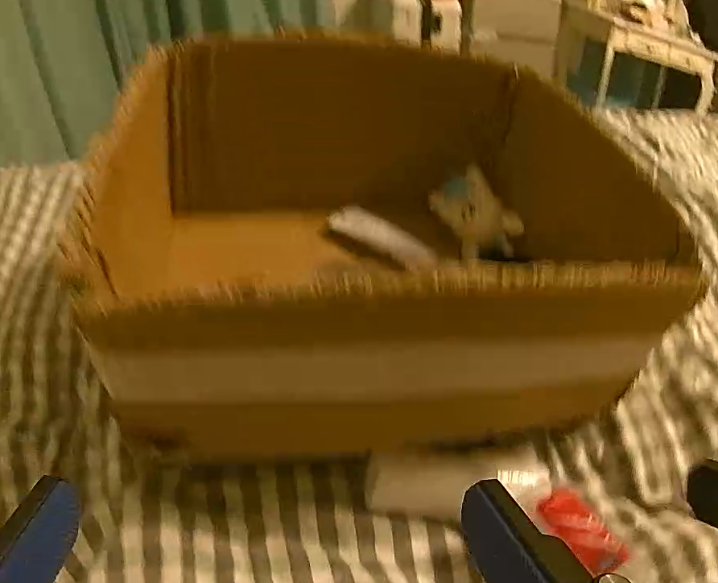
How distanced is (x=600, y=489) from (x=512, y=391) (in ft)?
0.37

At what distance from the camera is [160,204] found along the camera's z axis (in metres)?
0.31

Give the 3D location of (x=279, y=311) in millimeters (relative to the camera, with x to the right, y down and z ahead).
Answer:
(-23, 6, 141)

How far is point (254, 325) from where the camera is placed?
143 mm

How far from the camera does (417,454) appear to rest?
0.25 m

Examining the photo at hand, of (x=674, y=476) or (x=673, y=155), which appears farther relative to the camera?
(x=673, y=155)

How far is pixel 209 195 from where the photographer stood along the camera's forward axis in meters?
0.36

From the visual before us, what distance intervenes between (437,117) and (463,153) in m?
0.04

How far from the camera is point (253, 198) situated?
1.214ft

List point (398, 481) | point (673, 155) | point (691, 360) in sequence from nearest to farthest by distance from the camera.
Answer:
point (398, 481) < point (691, 360) < point (673, 155)

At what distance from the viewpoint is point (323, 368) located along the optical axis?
0.546 ft

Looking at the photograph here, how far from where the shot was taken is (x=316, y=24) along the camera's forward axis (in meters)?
1.90

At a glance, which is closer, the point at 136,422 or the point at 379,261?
the point at 136,422

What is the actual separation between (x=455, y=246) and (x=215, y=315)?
281 millimetres

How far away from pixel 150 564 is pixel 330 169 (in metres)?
0.30

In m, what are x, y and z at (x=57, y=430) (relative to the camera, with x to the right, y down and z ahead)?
(-0.180, 0.082, 0.249)

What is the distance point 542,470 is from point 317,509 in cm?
12.6

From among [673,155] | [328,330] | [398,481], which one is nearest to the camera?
[328,330]

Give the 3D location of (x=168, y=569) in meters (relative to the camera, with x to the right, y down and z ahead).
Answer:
(-0.083, 0.126, 0.187)

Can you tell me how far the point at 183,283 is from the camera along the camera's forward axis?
33.4 centimetres

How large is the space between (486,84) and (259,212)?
0.676 feet

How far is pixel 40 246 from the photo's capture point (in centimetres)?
37.1

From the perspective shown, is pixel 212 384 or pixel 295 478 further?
pixel 295 478
